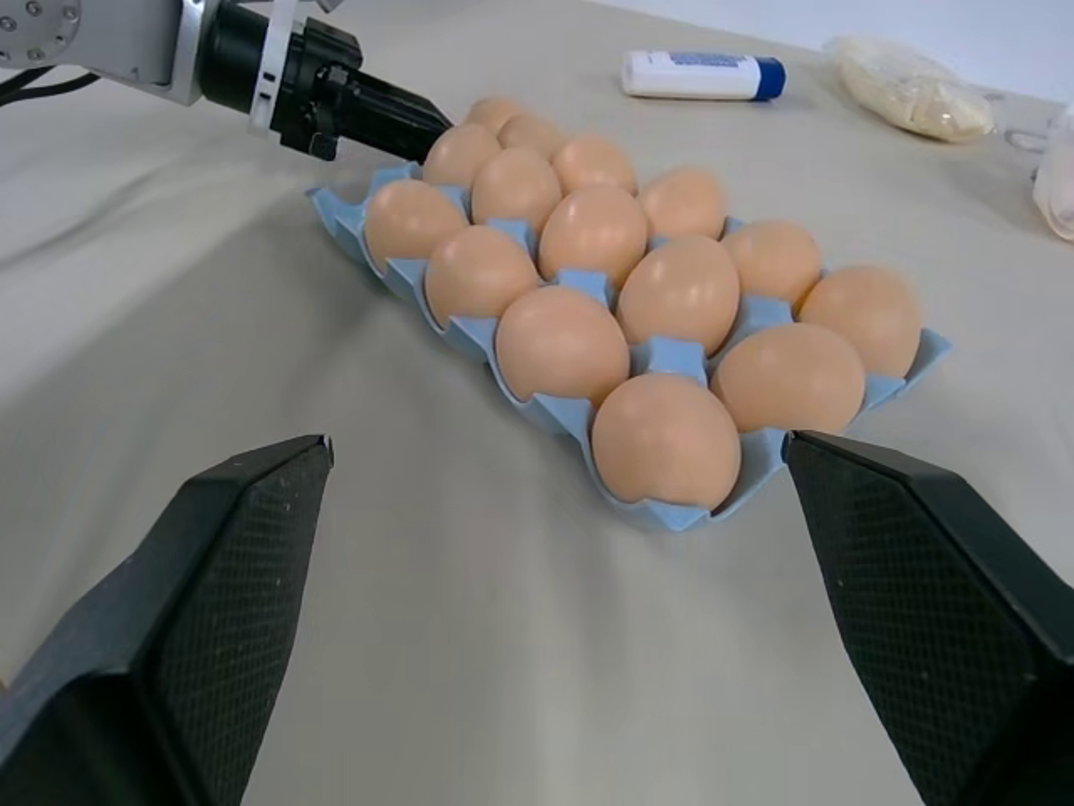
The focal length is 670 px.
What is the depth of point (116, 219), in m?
0.338
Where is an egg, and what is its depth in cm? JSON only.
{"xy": [665, 437], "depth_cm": 18.6}
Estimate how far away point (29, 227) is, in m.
0.329
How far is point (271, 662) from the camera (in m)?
0.077
